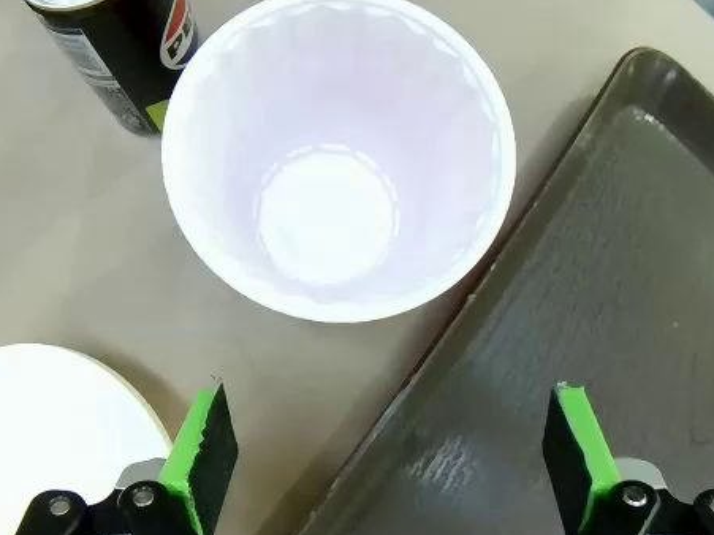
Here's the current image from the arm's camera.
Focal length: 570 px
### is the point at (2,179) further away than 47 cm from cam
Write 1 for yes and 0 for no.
0

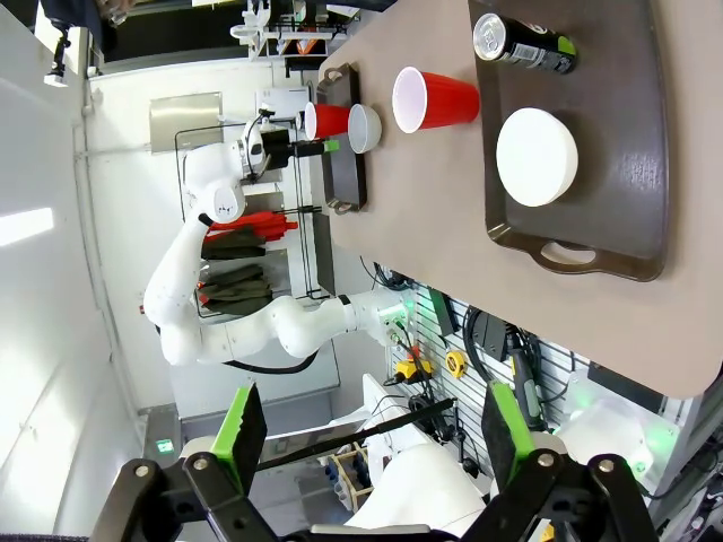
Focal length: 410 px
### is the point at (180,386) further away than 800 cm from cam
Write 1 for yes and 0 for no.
0

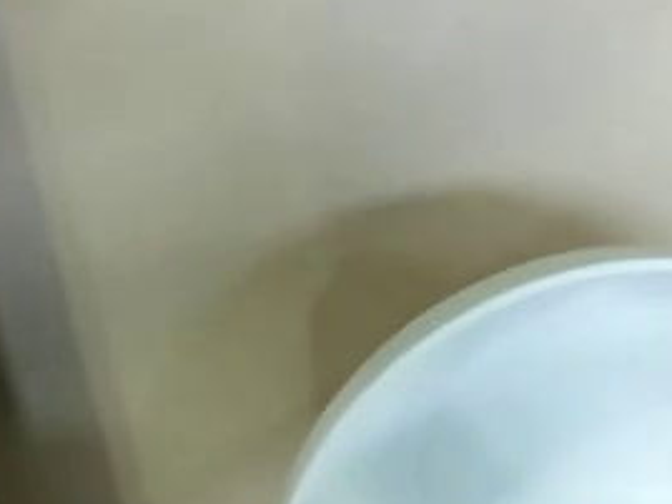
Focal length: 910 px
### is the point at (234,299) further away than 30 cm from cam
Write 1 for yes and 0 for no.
0

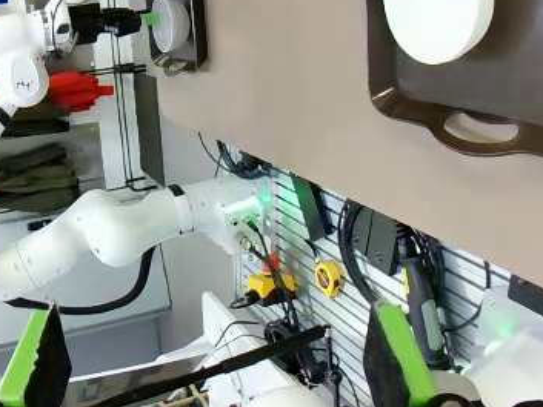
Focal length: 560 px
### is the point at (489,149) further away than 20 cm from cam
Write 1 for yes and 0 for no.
1

